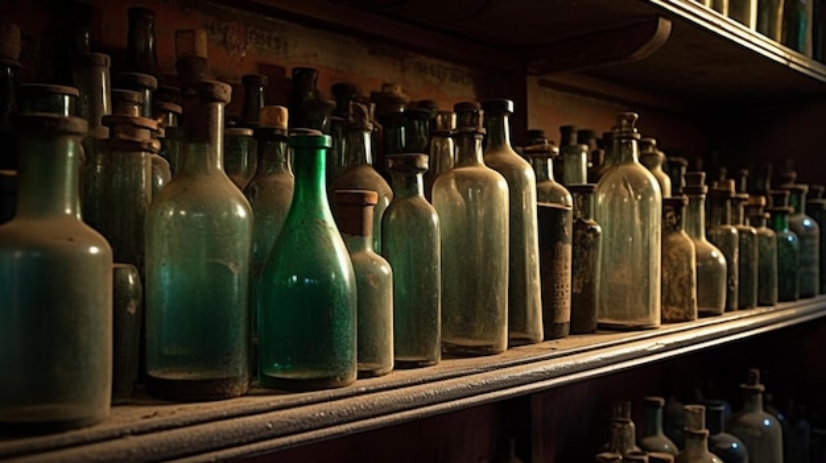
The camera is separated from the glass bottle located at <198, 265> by 96.1 centimetres.
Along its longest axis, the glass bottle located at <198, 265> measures 25.0 centimetres.
